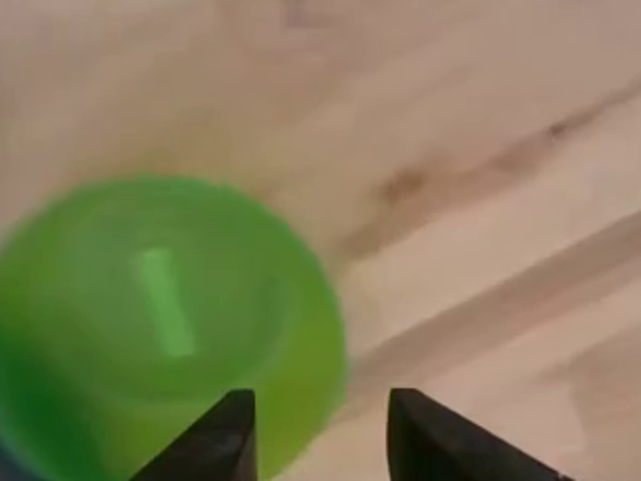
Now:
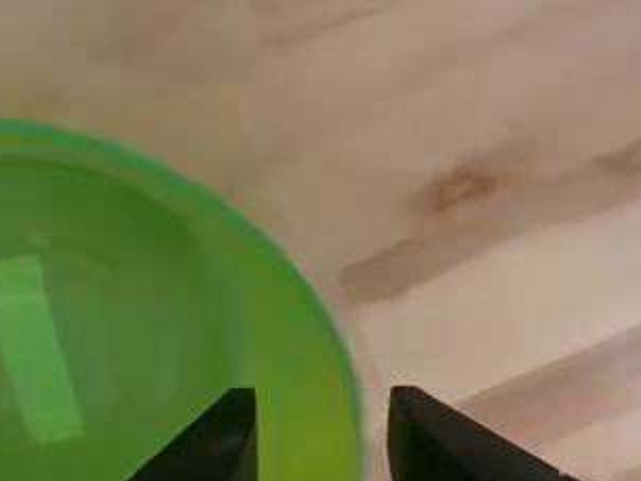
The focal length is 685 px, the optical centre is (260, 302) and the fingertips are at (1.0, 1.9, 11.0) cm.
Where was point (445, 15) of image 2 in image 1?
[379, 90]
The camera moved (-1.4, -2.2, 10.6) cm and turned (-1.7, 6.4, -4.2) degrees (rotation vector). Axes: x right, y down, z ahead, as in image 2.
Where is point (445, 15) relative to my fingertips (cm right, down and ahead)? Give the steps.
In image 1: (379, 90)
Lens distortion: small
Corrected for the turn = (379, 90) rotated by (1.7, -6.4, 4.2) degrees = (318, 77)
Shift in x = 318 - 445 = -127 px
Pixels from centre = 318 - 260 = 58 px
Depth = (focal length · move right - pixels from centre · move ahead) / shift = (685 · (-1.4) - 58 · 10.6) / (-127) = (-959 - 614.8) / (-127) = -1573.8 / (-127) = 12.4 cm
Right of the camera = (x - centre x) · depth / focal length = (445 - 260) · 12.4 / 685 = 3.3 cm
Down from the camera = (y - centre y) · depth / focal length = (15 - 302) · 12.4 / 685 = -5.2 cm
Offset = (right, down, depth) - fingertips = (3.3, -5.2, 12.4) - (1.0, 1.9, 11.0) = (2.3, -7.1, 1.4) cm
If I closed now, would that point be between the fingertips? no
